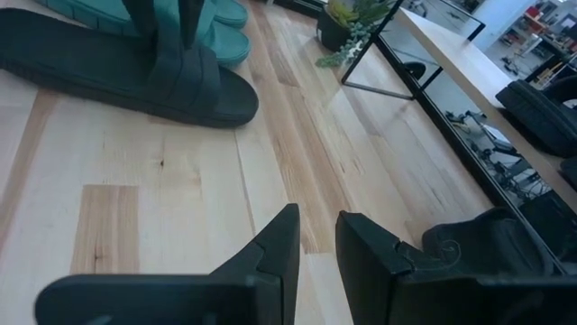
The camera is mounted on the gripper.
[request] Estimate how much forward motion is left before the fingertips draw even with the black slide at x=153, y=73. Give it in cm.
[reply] 17.5 centimeters
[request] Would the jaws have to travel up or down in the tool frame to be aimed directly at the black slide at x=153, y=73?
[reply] up
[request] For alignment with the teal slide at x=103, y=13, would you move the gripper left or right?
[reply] left
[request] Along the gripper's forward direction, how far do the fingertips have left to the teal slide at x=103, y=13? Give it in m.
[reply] 0.262 meters
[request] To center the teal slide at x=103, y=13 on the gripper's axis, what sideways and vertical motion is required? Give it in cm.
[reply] 21.7 centimeters to the left / 9.8 centimeters up
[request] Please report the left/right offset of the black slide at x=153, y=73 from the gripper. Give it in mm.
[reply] 132 millimeters to the left
